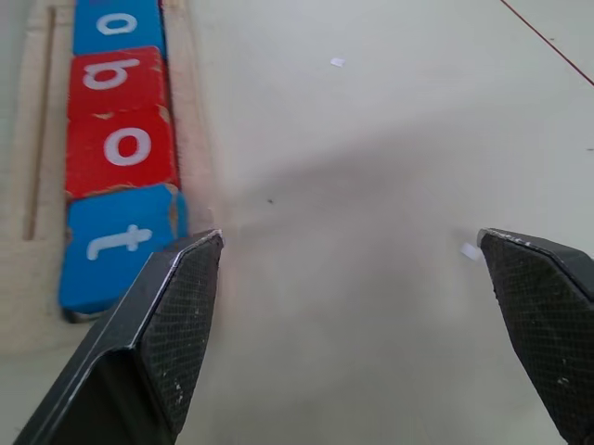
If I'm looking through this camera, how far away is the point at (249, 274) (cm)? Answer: Roughly 10.6cm.
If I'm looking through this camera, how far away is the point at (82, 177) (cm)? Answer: Roughly 10.4cm.
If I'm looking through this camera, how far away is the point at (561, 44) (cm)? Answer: Roughly 16.9cm.
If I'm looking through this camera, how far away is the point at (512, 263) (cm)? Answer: Roughly 8.7cm.
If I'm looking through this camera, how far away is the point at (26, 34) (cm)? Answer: Roughly 13.8cm.
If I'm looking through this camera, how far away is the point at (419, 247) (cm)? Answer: Roughly 11.4cm.
